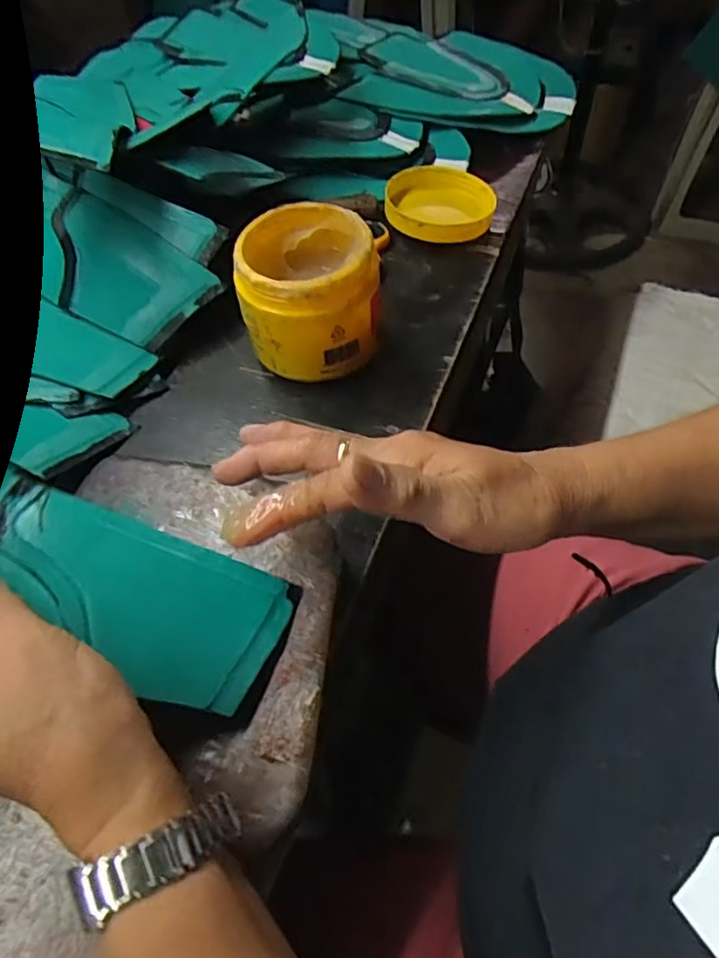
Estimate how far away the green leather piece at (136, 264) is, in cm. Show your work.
Edge pixels: (68, 184), (178, 326)
Real size ≈ 13.3 cm
Size in pixels = √((178 - 68)² + (326 - 184)²) = 180 px
Focal length ≈ 620 px
Distance from the camera = focal length · real size / size in pixels = 620 · 13.3 / 180 = 45.8 cm
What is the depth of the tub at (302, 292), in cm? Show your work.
Edge pixels: (311, 201), (311, 383)
Real size ≈ 12.4 cm
Size in pixels = 383 - 201 = 182 px
Distance from the camera = focal length · real size / size in pixels = 620 · 12.4 / 182 = 42.2 cm
